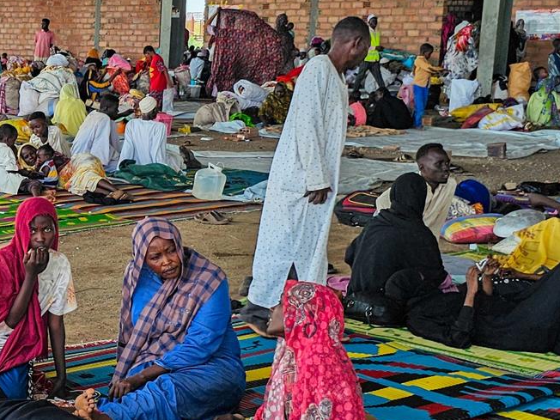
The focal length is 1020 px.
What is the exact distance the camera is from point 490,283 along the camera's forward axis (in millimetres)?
4814

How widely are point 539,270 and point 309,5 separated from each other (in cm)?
1411

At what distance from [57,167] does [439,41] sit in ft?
33.7

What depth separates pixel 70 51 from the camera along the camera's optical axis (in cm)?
2341

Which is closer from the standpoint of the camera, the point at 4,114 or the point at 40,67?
the point at 4,114

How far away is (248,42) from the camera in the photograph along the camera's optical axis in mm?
16544

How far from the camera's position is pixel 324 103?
4.88 m

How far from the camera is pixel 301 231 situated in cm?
496

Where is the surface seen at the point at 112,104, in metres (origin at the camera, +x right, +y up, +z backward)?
(-1.60, 1.01, -9.78)

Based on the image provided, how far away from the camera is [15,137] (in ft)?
29.1

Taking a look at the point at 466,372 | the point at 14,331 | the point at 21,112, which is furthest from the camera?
the point at 21,112

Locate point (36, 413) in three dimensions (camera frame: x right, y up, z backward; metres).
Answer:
(-0.67, -0.56, -2.78)

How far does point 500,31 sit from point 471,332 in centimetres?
1042

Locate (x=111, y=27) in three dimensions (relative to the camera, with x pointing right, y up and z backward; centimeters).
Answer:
(-371, 402, -2258)

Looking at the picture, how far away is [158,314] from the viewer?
3.66 metres

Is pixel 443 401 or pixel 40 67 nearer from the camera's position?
pixel 443 401

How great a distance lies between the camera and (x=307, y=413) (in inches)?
113

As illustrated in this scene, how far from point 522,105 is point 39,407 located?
11723 mm

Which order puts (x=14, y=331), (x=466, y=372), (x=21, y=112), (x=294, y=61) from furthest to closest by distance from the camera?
(x=294, y=61) → (x=21, y=112) → (x=466, y=372) → (x=14, y=331)

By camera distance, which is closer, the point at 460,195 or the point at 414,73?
the point at 460,195

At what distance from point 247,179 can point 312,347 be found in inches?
267

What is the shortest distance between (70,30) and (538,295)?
66.1 ft

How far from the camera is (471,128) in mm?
13739
